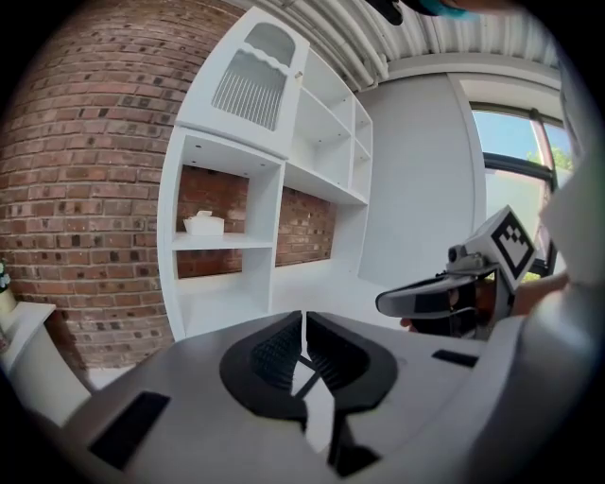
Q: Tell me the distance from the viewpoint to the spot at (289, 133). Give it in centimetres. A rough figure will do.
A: 37 cm.
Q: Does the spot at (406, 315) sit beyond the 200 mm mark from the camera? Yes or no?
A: No.
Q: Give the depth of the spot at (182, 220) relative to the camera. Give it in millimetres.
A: 467 mm.
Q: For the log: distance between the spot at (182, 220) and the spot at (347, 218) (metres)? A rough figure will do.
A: 0.97 m.
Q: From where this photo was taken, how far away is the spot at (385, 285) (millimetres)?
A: 833 mm.
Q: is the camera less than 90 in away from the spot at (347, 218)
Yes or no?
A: Yes.
